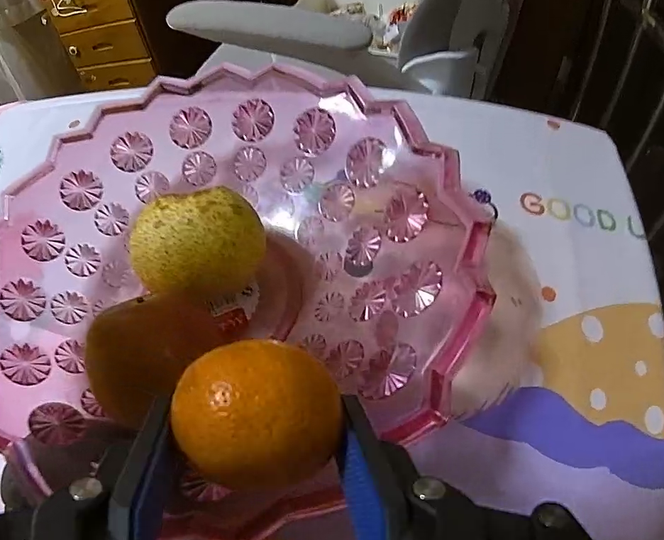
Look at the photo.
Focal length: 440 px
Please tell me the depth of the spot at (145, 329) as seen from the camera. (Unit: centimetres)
Around 16.7 centimetres.
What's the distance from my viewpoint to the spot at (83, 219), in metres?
Around 0.245 metres.
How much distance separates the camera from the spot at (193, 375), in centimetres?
Around 9.9 centimetres.
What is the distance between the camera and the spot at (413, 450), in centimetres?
Around 20.1 centimetres.
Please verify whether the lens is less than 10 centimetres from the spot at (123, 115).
No.
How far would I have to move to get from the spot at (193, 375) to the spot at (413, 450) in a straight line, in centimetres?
Around 14.2 centimetres.
